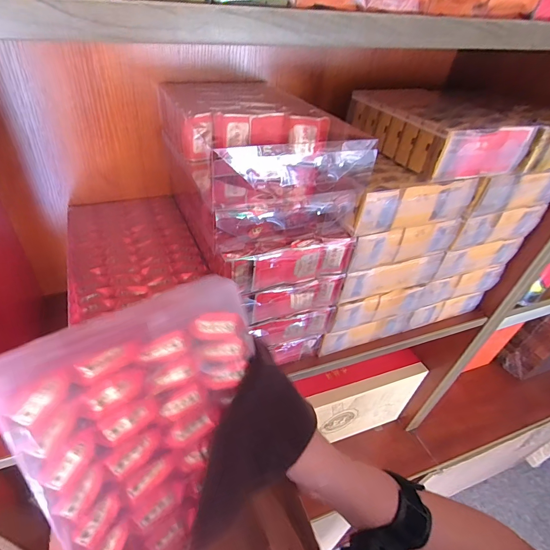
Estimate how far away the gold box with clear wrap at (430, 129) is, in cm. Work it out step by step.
Opposite edges: (346, 117), (534, 138)
Physical size ≈ 25.1 cm
Size in the image = √((534 − 346)² + (138 − 117)²) = 189 px
Focal length ≈ 340 px
Depth = focal length × physical size ÷ size in the image = 340 × 25.1 ÷ 189 = 45.2 cm
